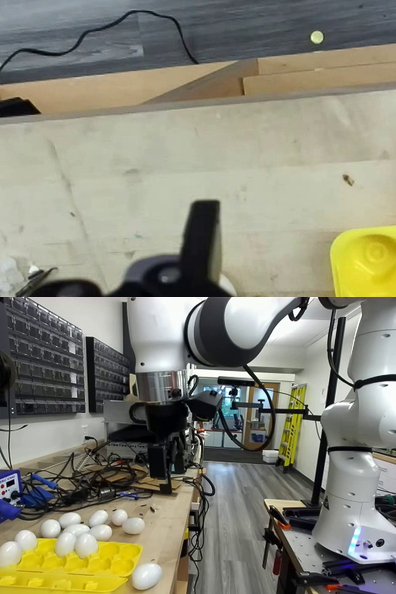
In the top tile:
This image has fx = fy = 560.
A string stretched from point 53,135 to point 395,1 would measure 1.0 m.
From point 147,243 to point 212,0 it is 1.0 m.
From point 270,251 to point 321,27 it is 1.0 m.
